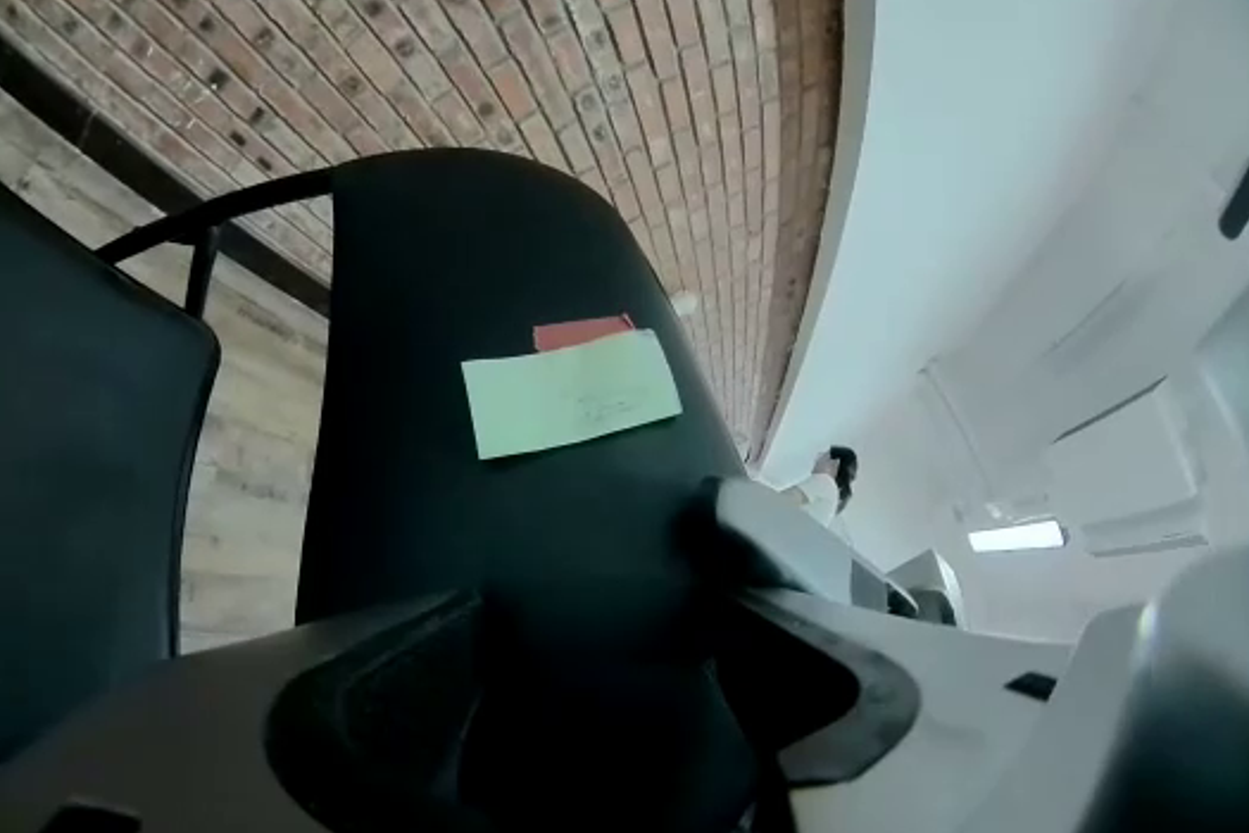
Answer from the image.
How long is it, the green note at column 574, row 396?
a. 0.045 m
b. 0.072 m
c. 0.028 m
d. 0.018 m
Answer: b.
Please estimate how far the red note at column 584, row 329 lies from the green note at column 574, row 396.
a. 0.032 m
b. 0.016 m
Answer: a.
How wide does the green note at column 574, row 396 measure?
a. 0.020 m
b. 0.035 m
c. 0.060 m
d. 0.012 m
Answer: b.
